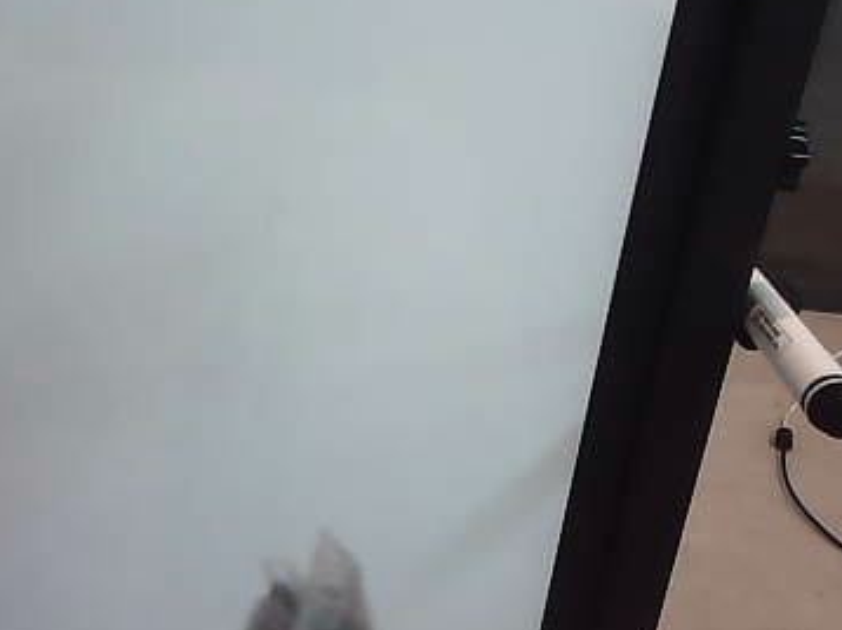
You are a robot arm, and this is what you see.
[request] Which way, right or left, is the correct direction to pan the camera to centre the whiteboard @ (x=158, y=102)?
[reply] left
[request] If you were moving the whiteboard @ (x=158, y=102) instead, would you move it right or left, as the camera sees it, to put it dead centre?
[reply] right
